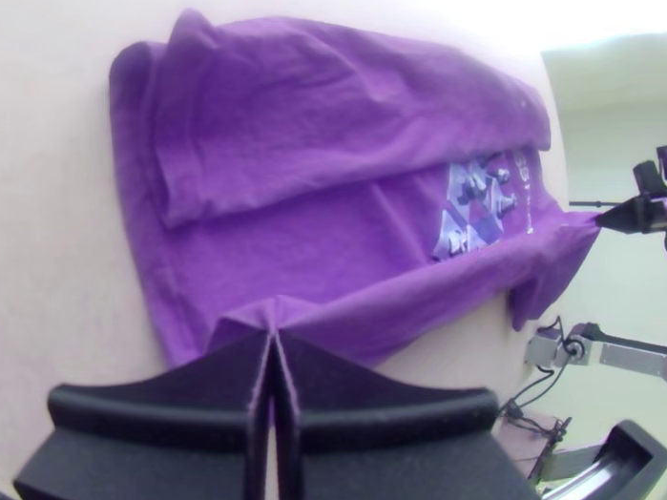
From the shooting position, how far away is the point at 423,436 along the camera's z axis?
4.4cm

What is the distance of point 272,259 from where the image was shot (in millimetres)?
206

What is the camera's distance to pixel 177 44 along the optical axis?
0.119 meters

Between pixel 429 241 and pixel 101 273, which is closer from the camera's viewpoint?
pixel 101 273

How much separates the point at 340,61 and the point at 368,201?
0.106m

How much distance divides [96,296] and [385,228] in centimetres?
21.1

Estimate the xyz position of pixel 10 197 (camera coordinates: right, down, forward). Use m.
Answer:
(-0.175, -0.031, 0.114)

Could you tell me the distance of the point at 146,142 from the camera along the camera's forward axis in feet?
0.500

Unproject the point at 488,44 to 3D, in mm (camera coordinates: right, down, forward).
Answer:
(266, -322, 413)

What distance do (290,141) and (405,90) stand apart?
0.135 m

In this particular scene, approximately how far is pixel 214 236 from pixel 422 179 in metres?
0.191

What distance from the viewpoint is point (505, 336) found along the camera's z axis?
447mm

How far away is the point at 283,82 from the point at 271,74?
11 mm

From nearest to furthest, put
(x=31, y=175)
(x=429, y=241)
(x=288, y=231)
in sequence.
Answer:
(x=31, y=175) < (x=288, y=231) < (x=429, y=241)

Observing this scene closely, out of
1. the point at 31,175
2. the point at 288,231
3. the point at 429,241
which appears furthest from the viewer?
the point at 429,241

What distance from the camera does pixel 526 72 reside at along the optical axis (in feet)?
1.692

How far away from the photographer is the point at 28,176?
4.71 inches

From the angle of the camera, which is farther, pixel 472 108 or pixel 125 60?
pixel 472 108

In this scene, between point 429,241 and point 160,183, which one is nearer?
point 160,183

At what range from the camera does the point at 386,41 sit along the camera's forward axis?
24.7 centimetres

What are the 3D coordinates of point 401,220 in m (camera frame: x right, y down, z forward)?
(0.057, -0.024, 0.270)

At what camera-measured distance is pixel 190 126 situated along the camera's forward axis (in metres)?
0.161

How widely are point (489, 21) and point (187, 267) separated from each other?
61.9 centimetres
